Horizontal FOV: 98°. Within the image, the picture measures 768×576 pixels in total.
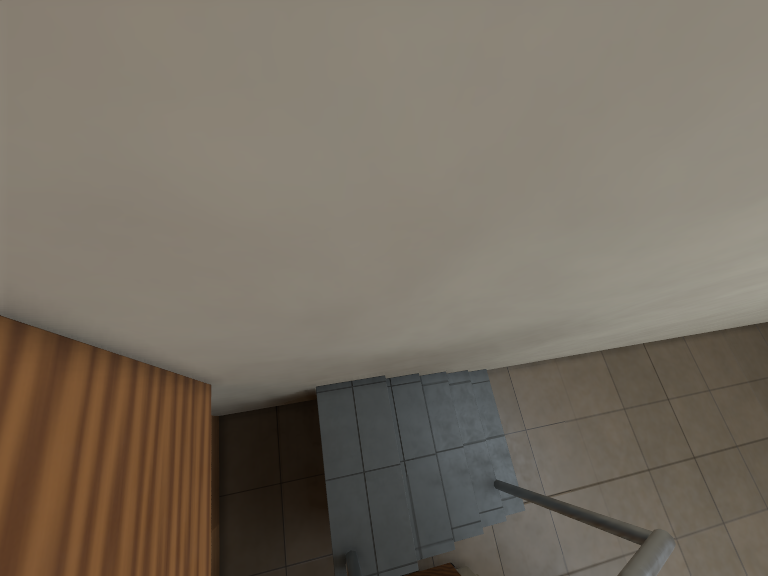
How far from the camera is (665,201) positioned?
26.6 centimetres

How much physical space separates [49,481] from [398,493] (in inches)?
35.93

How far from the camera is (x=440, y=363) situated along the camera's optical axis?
1.087m

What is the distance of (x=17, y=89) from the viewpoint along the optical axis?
108 mm

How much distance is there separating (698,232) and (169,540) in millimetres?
744

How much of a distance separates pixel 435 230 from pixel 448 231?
0.012 meters

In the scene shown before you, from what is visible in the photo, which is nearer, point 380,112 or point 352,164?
point 380,112

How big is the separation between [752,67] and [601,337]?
4.148ft

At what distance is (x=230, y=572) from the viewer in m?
1.320

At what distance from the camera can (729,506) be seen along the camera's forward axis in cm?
171.5

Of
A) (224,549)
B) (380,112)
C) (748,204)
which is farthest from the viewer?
(224,549)

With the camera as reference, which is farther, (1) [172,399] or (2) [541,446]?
(2) [541,446]

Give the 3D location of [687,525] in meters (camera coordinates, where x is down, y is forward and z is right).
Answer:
(1.168, 1.649, 1.493)

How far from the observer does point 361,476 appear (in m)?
1.001

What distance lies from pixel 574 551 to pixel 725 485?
957 millimetres

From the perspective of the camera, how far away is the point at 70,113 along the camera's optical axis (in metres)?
0.118

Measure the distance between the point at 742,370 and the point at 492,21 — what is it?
293.1 cm

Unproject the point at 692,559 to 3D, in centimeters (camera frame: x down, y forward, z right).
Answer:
(129.2, 159.5, 146.8)

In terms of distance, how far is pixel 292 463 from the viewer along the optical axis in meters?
1.490

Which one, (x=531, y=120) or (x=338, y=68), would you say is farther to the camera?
(x=531, y=120)

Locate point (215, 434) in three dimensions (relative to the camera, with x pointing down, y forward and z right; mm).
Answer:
(630, 1441, -724)

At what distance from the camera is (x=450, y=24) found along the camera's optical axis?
0.112m

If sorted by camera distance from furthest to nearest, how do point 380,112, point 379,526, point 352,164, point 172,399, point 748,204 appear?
point 379,526, point 172,399, point 748,204, point 352,164, point 380,112
